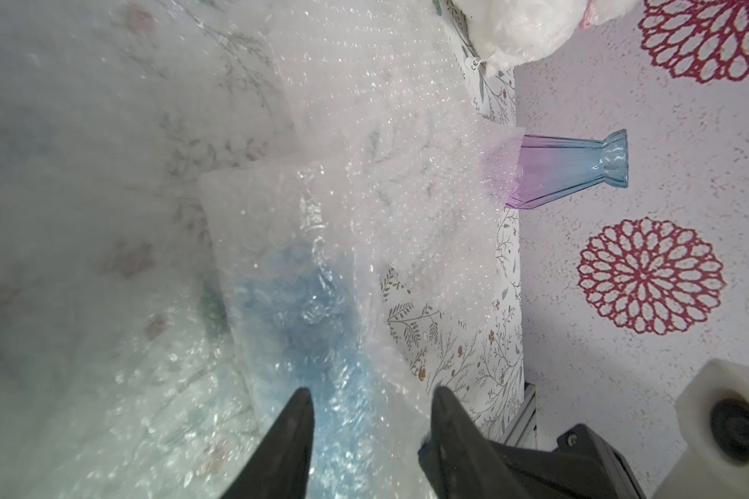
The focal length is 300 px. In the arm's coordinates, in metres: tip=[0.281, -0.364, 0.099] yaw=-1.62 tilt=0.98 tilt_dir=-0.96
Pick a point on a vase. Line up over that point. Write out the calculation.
Vase: at (561, 165)
Going straight down, the gripper lands at: (244, 346)
Error right in the picture ~ 0.324 m
Error up in the picture ~ 0.137 m
Picture right, in the arm's axes = (cos(yaw), sin(yaw)) = (cos(-1.62), sin(-1.62)) = (-0.049, -0.999)
Picture up, in the arm's axes = (-sin(yaw), cos(yaw)) = (0.999, -0.049)
Move = error right * picture right + error up * picture up = 0.324 * (-0.049, -0.999) + 0.137 * (0.999, -0.049) = (0.121, -0.330) m
Goal = tip + move = (0.281, -0.364) + (0.121, -0.330) = (0.402, -0.694) m
Length of the move = sqrt(0.121**2 + (-0.330)**2) = 0.351 m
Already lined up (within 0.02 m)? 0.351 >= 0.02, so no
